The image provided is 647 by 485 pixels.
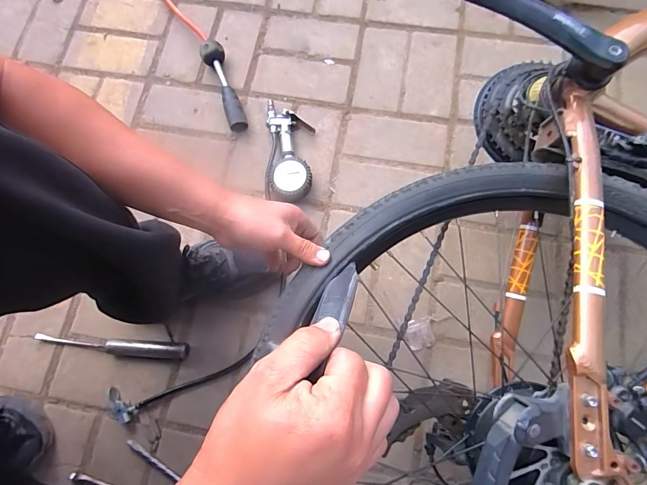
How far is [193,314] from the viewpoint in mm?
594

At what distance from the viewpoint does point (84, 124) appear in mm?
323

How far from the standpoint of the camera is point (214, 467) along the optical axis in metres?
0.176

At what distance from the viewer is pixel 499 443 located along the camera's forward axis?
11.34 inches

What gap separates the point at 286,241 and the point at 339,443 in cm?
21.9

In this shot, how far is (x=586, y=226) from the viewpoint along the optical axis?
349 millimetres

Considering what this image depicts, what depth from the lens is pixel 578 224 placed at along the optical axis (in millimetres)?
354

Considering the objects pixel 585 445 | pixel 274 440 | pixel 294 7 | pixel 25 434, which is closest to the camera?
pixel 274 440

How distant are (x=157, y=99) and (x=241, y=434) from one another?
0.708 meters

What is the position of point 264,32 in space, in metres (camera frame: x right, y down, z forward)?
(-0.121, -0.429, 0.727)

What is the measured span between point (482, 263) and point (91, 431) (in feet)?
2.253

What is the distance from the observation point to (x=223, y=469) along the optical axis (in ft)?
0.571

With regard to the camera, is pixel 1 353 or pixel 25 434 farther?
pixel 1 353

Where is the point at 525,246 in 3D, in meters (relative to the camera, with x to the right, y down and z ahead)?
(0.262, 0.005, 0.461)

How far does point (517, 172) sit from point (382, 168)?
28.1 cm

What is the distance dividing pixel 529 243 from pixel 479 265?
145mm

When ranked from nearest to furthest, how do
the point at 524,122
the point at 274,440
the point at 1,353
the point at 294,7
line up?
the point at 274,440
the point at 524,122
the point at 1,353
the point at 294,7

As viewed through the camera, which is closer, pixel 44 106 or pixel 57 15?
pixel 44 106

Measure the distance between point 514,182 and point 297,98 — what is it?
446mm

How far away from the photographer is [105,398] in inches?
22.53

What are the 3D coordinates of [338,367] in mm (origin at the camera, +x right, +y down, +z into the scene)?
(8, 69, 196)

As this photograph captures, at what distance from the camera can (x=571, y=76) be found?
414 millimetres

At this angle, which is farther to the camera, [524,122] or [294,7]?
[294,7]
